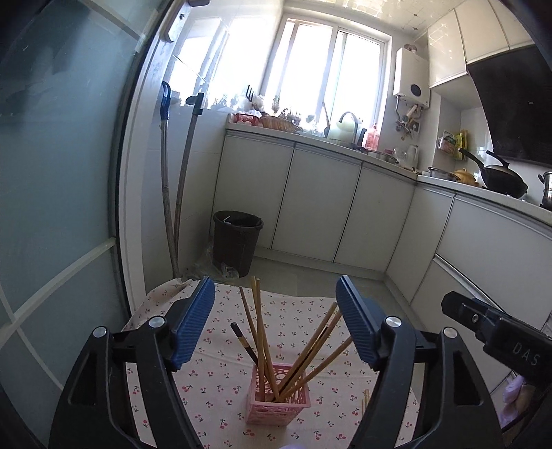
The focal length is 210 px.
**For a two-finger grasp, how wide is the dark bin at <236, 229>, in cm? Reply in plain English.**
The physical width of the dark bin at <236, 229> comes out to 21.3 centimetres.

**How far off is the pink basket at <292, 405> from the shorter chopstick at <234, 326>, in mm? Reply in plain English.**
The distance separating the shorter chopstick at <234, 326> and the pink basket at <292, 405> is roughly 130 millimetres.

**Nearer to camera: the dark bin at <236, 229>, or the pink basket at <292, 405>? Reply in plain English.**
When the dark bin at <236, 229> and the pink basket at <292, 405> are compared by distance to the camera, the closer is the pink basket.

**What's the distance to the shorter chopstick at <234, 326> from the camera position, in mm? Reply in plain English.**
The shorter chopstick at <234, 326> lies at roughly 234 millimetres from the camera.

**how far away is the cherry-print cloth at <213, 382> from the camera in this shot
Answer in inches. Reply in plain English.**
The cherry-print cloth at <213, 382> is at a depth of 11.2 inches.

